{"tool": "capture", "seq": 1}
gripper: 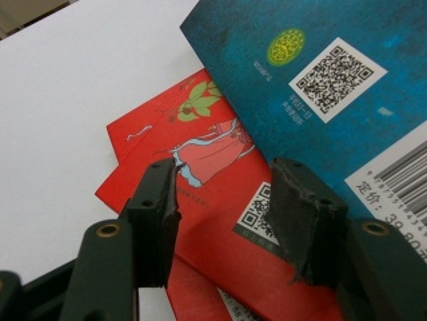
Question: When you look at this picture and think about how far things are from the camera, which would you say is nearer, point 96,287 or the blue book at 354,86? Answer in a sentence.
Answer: Point 96,287 and the blue book at 354,86 differ in depth, and the closer of them is point 96,287.

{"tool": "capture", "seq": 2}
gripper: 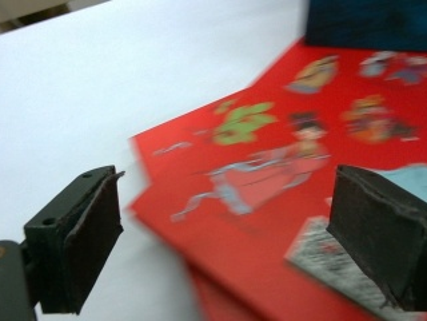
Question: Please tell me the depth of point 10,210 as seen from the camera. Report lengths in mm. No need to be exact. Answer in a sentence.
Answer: In this image, the depth of point 10,210 is roughly 187 mm.

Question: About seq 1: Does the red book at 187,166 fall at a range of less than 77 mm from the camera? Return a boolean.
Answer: false

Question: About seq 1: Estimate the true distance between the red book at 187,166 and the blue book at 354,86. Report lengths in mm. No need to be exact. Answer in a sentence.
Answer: Taking depth into account, the red book at 187,166 and the blue book at 354,86 are 76 mm apart.

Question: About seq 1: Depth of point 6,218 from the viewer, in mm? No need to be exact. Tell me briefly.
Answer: The z-distance from the camera to point 6,218 is 197 mm.

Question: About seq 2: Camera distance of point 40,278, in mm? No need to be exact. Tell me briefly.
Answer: Point 40,278 is at a depth of 61 mm.

